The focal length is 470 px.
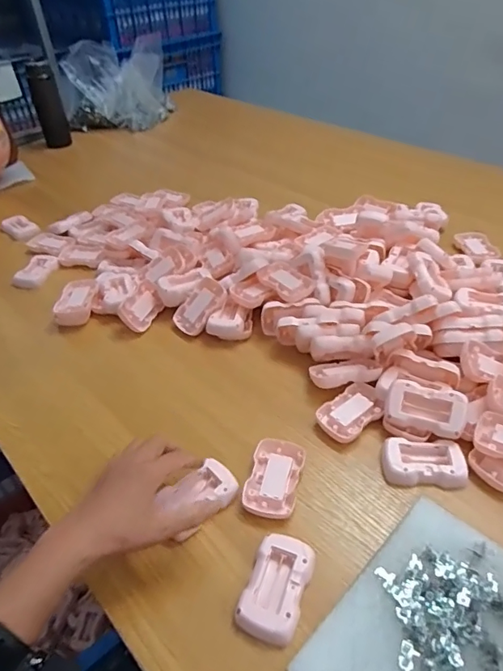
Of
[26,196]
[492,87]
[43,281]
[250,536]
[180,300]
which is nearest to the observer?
[250,536]

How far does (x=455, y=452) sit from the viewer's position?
0.508 m

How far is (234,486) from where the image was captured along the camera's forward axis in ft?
1.595

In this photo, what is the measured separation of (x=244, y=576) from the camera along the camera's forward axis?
431 millimetres

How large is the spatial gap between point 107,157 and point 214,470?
1072 millimetres

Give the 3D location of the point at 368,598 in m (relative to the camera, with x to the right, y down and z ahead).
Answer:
(0.101, 0.229, 0.407)

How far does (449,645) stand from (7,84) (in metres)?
2.146

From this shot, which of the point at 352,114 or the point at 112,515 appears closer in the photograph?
the point at 112,515

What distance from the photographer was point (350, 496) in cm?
48.7

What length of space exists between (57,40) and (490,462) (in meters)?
2.152

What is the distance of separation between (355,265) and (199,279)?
0.234m

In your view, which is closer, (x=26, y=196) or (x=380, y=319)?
(x=380, y=319)

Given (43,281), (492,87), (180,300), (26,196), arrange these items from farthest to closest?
(492,87) > (26,196) > (43,281) > (180,300)

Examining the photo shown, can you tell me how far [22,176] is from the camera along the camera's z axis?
113.5cm

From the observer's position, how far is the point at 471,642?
37.7cm

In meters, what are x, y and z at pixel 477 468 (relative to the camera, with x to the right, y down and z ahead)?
(0.239, 0.140, 0.495)

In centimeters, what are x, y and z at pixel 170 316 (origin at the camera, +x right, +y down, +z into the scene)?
(-12.6, -2.9, 72.7)

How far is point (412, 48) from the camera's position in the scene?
64.50 inches

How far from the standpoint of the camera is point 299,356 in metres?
0.647

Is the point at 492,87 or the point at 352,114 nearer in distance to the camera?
the point at 492,87

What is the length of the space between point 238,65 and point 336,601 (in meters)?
2.237

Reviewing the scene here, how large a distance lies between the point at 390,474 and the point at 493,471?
0.106m

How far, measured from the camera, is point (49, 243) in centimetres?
89.2
